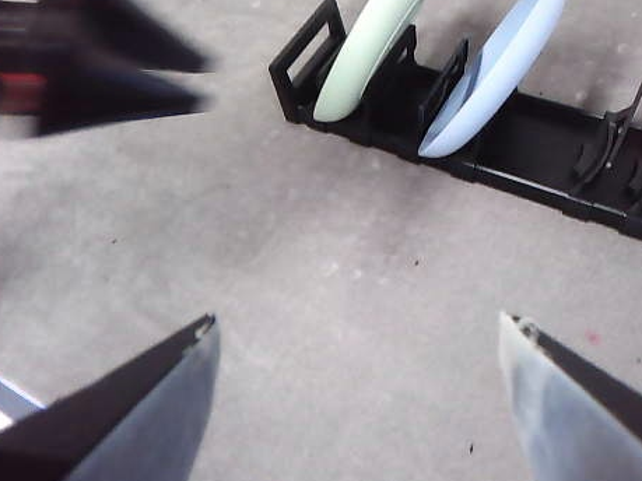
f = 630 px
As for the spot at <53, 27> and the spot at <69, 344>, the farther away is the spot at <69, 344>.
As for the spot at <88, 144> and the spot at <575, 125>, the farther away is the spot at <88, 144>.
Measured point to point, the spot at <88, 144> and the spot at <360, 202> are 32.0 centimetres apart.
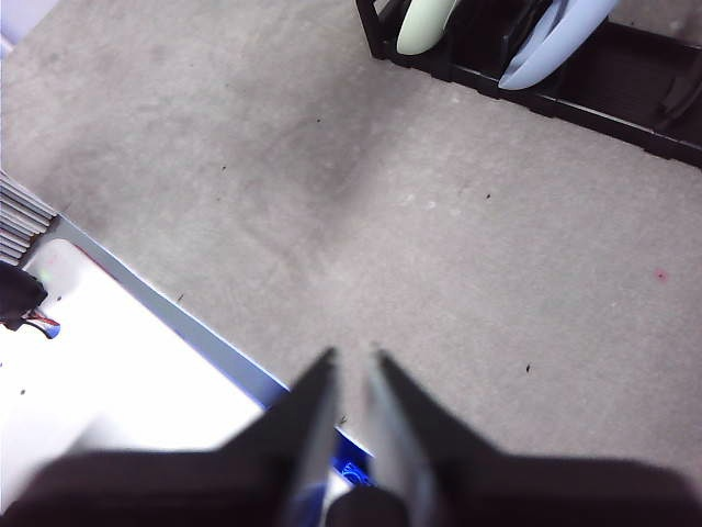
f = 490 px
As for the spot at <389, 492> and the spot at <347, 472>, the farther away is the spot at <347, 472>.
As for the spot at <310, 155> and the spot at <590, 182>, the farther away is the spot at <310, 155>.
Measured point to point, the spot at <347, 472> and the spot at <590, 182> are 33.4 centimetres apart.
